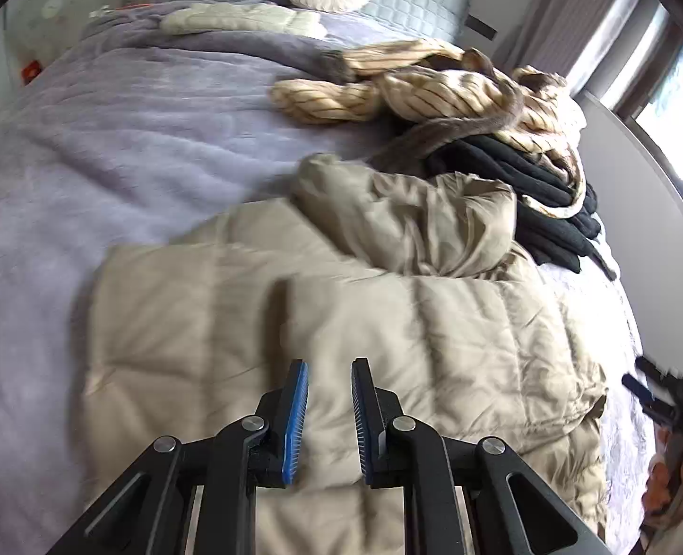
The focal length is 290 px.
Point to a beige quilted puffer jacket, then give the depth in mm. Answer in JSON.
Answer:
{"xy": [446, 328], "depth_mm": 212}

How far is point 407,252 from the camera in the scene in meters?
0.237

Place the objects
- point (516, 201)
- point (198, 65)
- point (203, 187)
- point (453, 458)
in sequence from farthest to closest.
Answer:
point (198, 65) > point (516, 201) > point (203, 187) > point (453, 458)

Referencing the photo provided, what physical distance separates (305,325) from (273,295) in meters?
0.028

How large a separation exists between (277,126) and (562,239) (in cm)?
47.5

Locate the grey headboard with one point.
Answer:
(413,3)

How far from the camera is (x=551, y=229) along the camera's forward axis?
365mm

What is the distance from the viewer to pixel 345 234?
0.227 meters

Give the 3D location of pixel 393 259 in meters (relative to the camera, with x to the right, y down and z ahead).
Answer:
(0.042, -0.015, 0.233)

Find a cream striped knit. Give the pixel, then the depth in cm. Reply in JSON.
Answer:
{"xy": [446, 93], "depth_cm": 30.2}

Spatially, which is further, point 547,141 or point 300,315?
point 547,141

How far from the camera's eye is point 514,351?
219mm

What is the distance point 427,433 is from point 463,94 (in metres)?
0.390

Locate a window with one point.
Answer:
(672,79)

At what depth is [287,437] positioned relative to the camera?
2.56 inches

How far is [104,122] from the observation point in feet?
0.978

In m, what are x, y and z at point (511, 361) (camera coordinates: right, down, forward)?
(0.145, 0.069, 0.210)

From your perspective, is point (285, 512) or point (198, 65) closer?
point (285, 512)

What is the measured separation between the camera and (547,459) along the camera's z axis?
18.5 centimetres

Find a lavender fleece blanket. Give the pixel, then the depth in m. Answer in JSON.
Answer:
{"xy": [115, 158], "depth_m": 0.262}

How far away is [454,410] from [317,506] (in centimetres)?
11.1

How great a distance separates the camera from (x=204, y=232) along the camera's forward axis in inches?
8.18
